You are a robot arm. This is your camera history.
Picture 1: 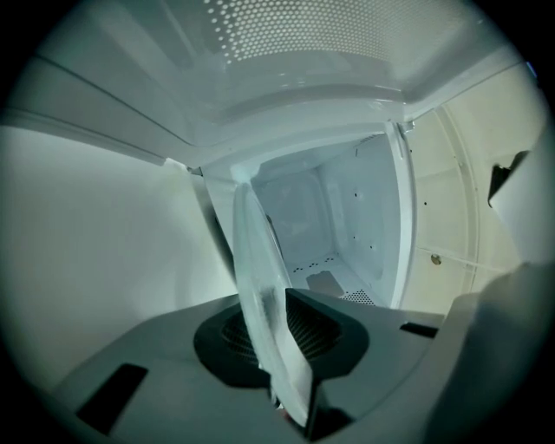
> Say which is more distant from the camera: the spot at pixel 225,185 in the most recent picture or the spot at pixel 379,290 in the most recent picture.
The spot at pixel 379,290 in the most recent picture.
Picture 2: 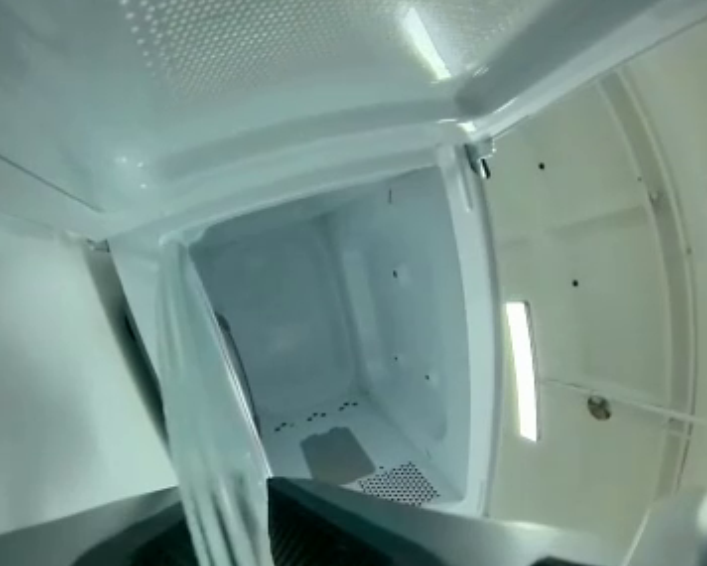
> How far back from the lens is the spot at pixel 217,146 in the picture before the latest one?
8.2 cm.
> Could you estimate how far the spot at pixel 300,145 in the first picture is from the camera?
11.5 cm.
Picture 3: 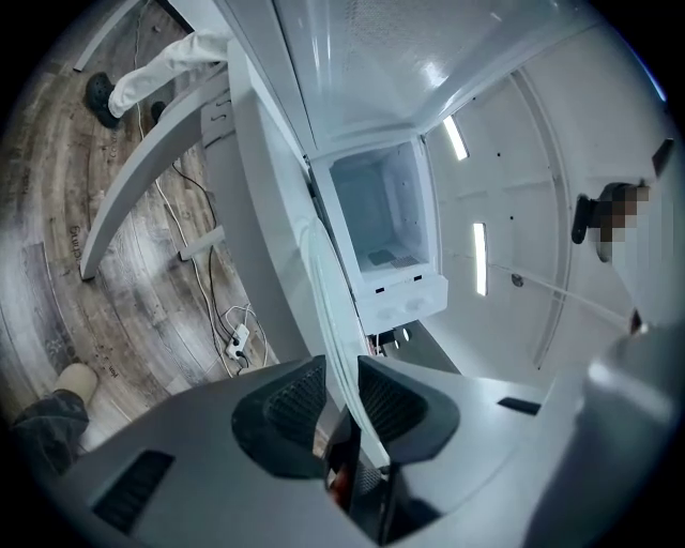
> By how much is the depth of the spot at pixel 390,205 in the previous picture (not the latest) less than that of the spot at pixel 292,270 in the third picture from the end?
13.2 cm.
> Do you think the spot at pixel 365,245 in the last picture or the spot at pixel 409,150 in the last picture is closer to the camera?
The spot at pixel 409,150 in the last picture.
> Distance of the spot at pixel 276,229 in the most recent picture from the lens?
10.4 cm.
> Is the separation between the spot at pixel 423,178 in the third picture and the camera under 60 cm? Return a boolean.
True
